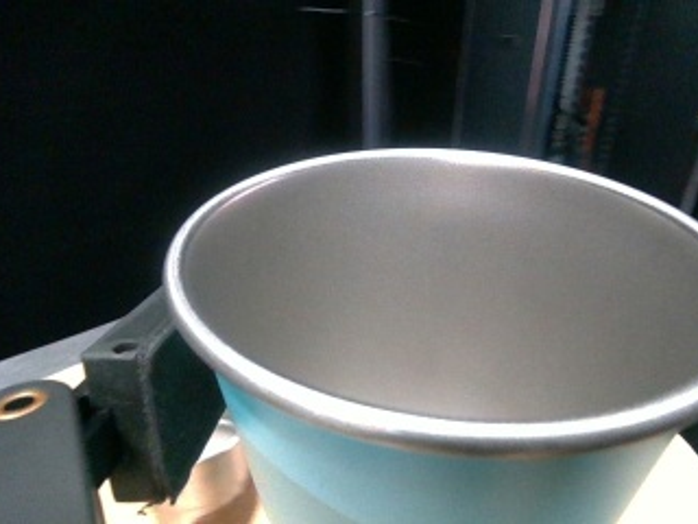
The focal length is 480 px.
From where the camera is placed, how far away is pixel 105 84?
41.70 inches

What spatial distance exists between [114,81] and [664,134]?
61.91 inches

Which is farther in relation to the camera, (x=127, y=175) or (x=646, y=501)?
(x=127, y=175)

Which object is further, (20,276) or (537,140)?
(537,140)

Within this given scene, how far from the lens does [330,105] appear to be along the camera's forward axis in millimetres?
1437

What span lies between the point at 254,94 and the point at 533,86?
2.432 feet

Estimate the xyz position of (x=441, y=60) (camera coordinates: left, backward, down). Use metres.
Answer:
(-0.271, -1.360, -0.588)

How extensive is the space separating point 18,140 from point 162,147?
27.9cm

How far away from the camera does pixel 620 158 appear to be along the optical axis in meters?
1.644

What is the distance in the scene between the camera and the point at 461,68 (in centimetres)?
133.2

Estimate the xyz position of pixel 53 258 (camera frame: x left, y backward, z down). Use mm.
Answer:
(653, -1100, -7)

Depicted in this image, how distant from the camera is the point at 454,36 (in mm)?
1316

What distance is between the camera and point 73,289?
1.145 meters

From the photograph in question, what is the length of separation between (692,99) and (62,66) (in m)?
1.658

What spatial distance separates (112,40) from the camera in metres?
1.041

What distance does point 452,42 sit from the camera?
4.346 ft

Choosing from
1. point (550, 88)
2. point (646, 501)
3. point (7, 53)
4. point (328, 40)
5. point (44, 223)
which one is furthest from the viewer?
point (328, 40)
